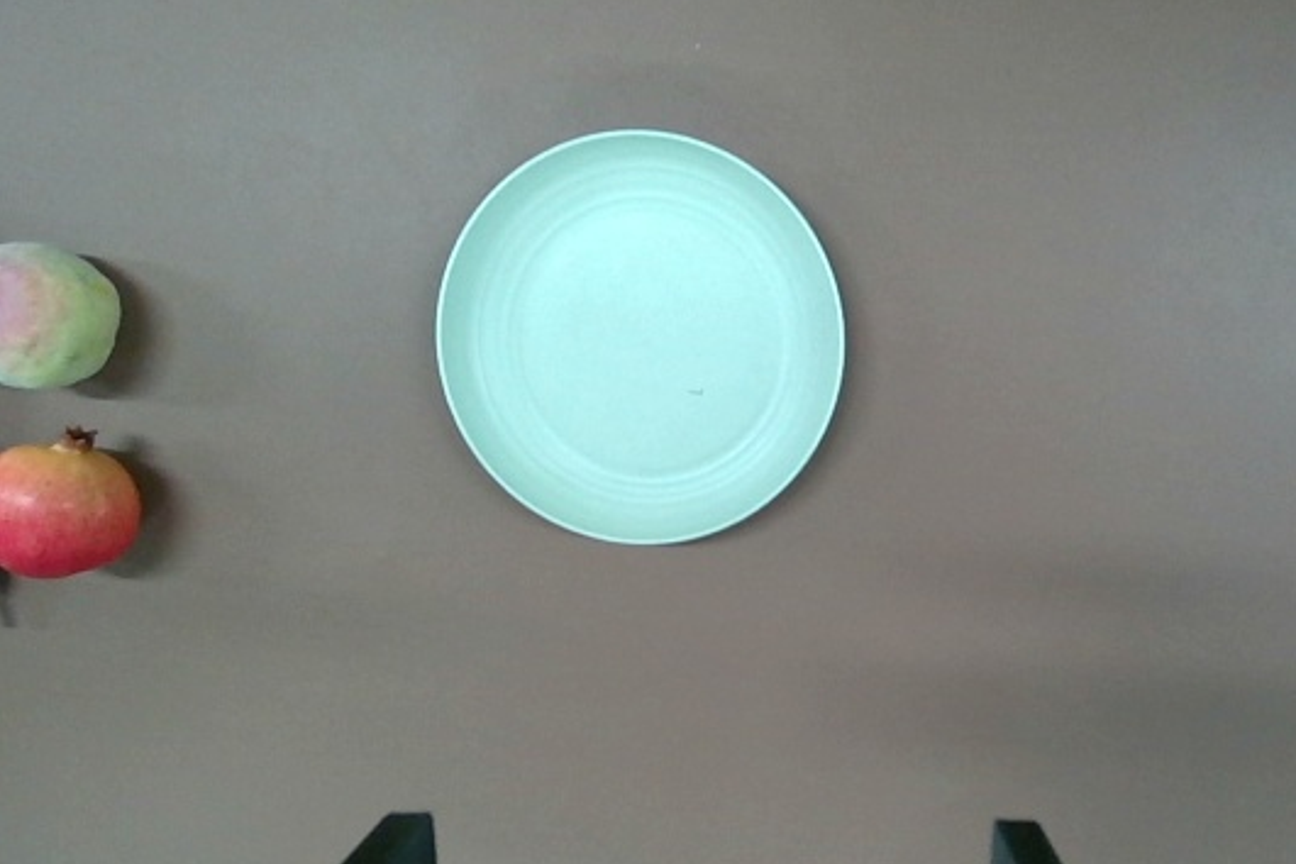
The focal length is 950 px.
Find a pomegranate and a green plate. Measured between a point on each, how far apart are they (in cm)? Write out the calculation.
Pomegranate: at (64, 508), depth ~ 50.8 cm
Green plate: at (640, 338), depth ~ 54.4 cm
Offset in the image plane ~ 32.3 cm
Depth offset = 54.4 - 50.8 = 3.6 cm
Distance = sqrt(offset in the image plane**2 + depth offset**2) = sqrt(32.3**2 + 3.6**2) = 32.5 cm
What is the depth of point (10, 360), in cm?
49.4
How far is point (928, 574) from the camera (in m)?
0.572
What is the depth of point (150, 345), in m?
0.554
